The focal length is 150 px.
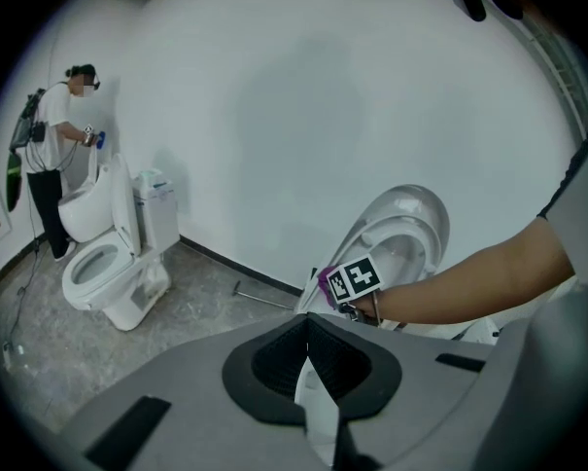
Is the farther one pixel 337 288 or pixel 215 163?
pixel 215 163

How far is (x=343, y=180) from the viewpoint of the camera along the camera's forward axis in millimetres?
657

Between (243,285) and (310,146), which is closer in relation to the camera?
(310,146)

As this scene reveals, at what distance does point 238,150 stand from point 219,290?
92.4 centimetres

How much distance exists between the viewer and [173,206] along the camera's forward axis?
25.71 inches

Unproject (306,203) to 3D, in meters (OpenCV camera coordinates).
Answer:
(0.065, -0.166, 0.760)

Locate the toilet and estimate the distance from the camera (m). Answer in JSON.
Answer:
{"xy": [399, 231], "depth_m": 0.353}

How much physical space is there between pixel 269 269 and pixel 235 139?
2.784 ft

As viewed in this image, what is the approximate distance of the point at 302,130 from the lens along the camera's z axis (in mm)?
603

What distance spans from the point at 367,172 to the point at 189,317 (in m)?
1.288

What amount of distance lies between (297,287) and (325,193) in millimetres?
708

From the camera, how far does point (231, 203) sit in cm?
88.8

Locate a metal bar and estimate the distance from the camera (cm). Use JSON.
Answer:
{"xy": [264, 301], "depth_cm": 100.8}

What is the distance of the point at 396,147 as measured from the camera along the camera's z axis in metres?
0.519

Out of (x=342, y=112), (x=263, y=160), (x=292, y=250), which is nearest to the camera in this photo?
(x=342, y=112)

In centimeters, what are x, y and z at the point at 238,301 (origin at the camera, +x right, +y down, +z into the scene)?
(-39.3, 45.8, 95.5)

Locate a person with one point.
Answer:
[55,156]

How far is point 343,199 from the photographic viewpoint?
2.285 feet

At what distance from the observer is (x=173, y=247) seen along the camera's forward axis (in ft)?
3.783

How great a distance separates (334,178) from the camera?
2.179ft
